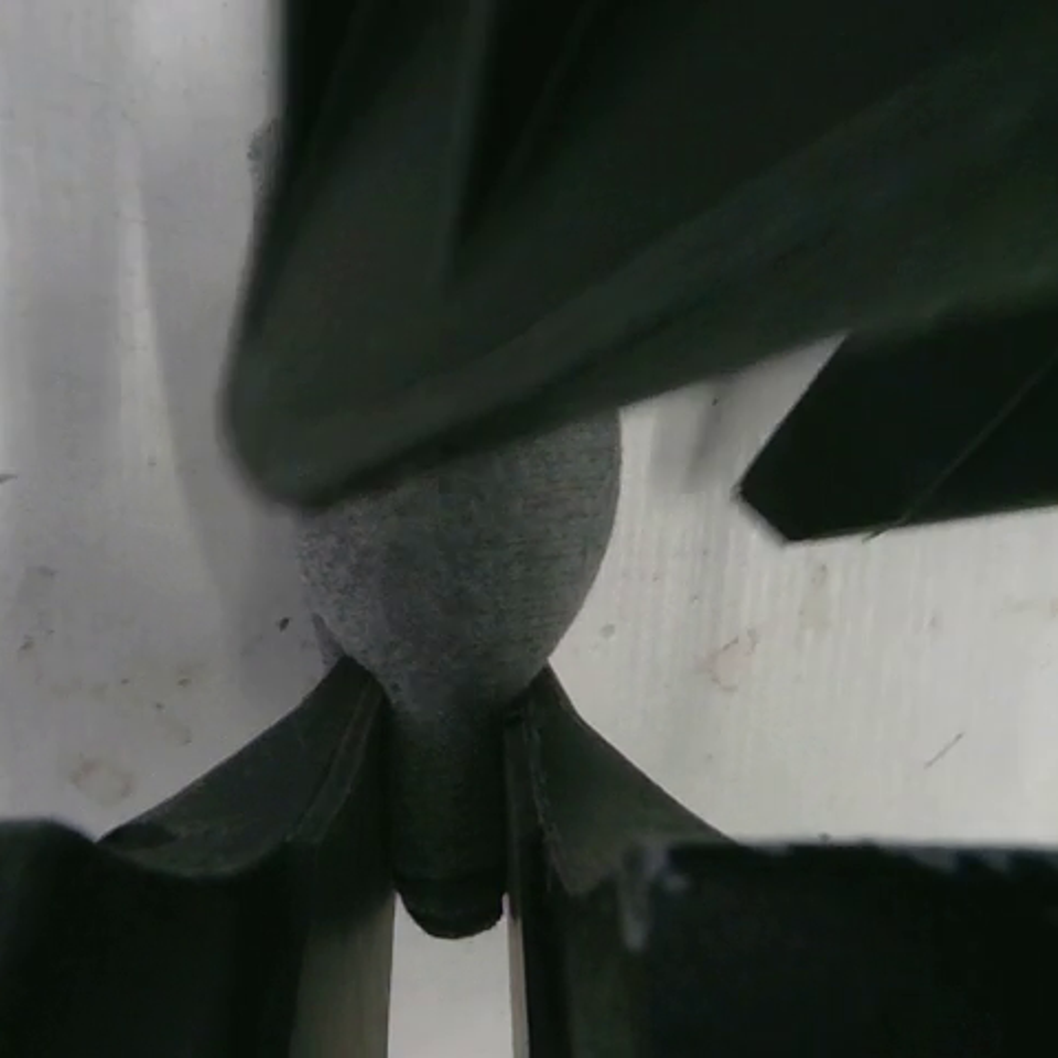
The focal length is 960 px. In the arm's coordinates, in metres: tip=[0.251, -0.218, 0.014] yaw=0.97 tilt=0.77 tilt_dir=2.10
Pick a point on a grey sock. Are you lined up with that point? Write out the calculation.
Grey sock: pixel (455, 560)
Spot straight below the gripper: (436, 634)
Offset right in the picture ≈ -0.012 m
Offset up in the picture ≈ 0.023 m
Picture right, in the arm's axes = (cos(yaw), sin(yaw)) = (cos(0.97), sin(0.97)) = (0.565, 0.825)
Picture up, in the arm's axes = (-sin(yaw), cos(yaw)) = (-0.825, 0.565)
Move = offset right * picture right + offset up * picture up = -0.012 * (0.565, 0.825) + 0.023 * (-0.825, 0.565) = (-0.026, 0.003) m
New position = tip + move = (0.251, -0.218) + (-0.026, 0.003) = (0.225, -0.215) m
Length of the move = sqrt((-0.026)^2 + 0.003^2) = 0.026 m
Lined up (within 0.02 m)? 0.026 >= 0.02, so no
